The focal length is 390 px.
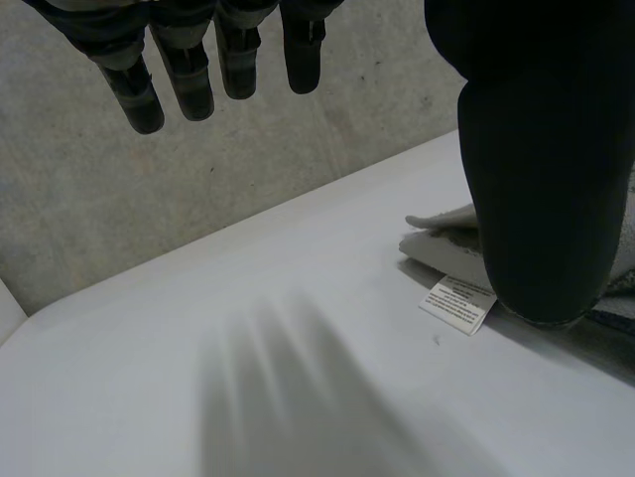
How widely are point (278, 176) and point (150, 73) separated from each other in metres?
0.254

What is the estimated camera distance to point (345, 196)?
622mm

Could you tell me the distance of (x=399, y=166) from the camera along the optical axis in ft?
2.204

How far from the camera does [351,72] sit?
0.682m

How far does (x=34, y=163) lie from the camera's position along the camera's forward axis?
577mm

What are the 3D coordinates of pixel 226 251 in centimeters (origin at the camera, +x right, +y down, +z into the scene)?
(-13.4, 1.5, 56.9)

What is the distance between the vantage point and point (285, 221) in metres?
0.603

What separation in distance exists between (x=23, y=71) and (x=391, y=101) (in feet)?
1.895

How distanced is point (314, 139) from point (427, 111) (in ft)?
0.756

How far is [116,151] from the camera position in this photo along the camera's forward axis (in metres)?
0.605

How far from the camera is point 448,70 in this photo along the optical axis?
28.93 inches

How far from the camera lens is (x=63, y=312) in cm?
55.2

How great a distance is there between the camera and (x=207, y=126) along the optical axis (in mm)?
635

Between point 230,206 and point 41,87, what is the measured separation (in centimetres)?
31.9

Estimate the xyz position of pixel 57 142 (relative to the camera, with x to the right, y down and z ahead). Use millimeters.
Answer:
(-392, -149, 579)

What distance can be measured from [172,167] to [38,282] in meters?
0.280

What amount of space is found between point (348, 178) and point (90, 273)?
46.7 cm

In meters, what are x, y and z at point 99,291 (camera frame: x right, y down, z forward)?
(-0.332, 0.076, 0.588)
